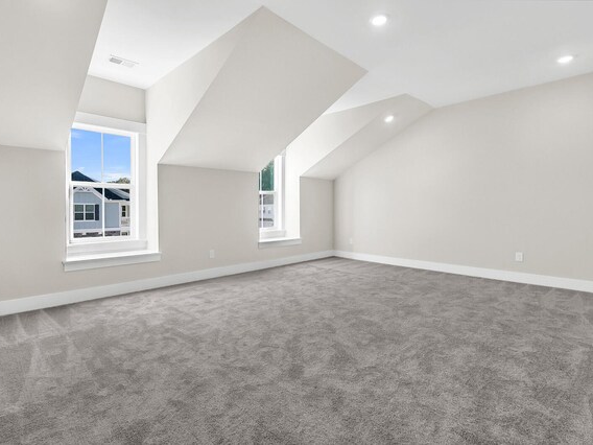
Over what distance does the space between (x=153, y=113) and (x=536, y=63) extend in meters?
4.56

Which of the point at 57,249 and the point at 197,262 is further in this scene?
the point at 197,262

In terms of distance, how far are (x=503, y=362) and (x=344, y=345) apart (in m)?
1.06

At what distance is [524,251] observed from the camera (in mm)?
4689

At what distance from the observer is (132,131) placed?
4189 mm

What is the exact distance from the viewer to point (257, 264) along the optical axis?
5.54 metres

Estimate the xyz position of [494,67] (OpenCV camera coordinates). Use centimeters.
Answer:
(231, -182, 399)

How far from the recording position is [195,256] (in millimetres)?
4698

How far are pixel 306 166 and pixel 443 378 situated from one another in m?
4.61

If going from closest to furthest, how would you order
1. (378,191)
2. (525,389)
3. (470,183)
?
(525,389), (470,183), (378,191)

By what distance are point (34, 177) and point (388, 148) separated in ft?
17.2

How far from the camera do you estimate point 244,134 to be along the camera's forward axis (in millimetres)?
4373

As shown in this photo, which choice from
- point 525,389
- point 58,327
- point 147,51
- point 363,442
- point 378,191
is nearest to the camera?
point 363,442

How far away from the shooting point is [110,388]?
1.89m

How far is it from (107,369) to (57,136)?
245 cm

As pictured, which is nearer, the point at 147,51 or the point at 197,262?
the point at 147,51

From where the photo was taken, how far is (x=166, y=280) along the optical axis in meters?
4.36

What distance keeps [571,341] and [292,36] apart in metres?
3.49

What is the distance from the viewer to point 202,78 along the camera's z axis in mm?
3407

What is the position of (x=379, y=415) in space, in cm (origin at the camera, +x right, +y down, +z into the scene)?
(41, 97, 169)

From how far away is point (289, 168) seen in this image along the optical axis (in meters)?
6.43

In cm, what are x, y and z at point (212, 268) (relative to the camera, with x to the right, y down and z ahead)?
(-125, 69, 489)

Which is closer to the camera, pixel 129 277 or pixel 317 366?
pixel 317 366
